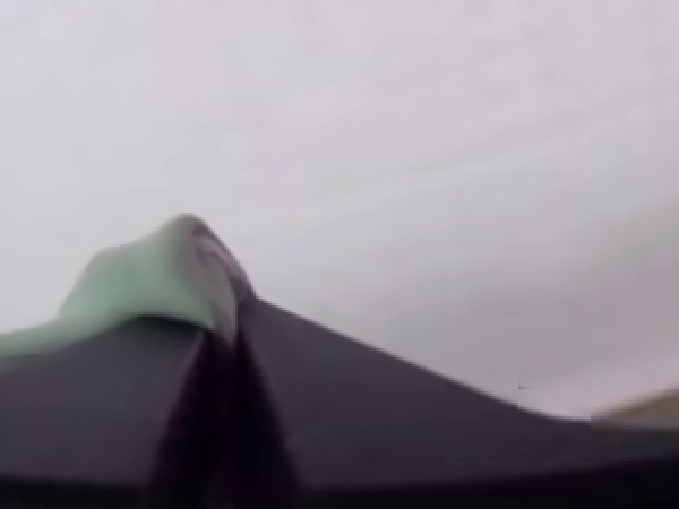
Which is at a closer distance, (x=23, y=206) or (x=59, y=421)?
(x=59, y=421)

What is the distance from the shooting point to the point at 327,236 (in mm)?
598

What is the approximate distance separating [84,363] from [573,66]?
0.535m

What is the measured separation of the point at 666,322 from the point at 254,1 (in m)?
0.434

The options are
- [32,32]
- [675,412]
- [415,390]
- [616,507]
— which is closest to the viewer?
[616,507]

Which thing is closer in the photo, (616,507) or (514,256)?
(616,507)

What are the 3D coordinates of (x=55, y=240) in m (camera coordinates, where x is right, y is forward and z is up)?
(-0.226, 0.596, 0.007)

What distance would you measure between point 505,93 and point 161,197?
0.270 metres

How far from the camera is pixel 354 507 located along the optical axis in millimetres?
41

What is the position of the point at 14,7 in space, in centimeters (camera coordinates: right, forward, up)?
(-23.9, 51.9, 17.9)

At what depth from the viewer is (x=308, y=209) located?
58.8cm

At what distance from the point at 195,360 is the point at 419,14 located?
494 millimetres

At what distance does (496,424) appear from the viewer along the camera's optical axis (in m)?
0.057

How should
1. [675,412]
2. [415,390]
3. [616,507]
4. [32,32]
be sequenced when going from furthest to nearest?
[675,412] → [32,32] → [415,390] → [616,507]

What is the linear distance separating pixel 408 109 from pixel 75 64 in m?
0.248

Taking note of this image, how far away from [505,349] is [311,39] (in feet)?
0.983

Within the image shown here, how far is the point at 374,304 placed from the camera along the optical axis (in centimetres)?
62.1

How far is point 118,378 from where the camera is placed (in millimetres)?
67

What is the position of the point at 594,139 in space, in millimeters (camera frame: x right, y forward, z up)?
(196, 569, 81)

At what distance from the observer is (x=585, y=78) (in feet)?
1.803

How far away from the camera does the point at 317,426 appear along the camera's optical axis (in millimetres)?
56

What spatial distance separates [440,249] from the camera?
23.74 inches
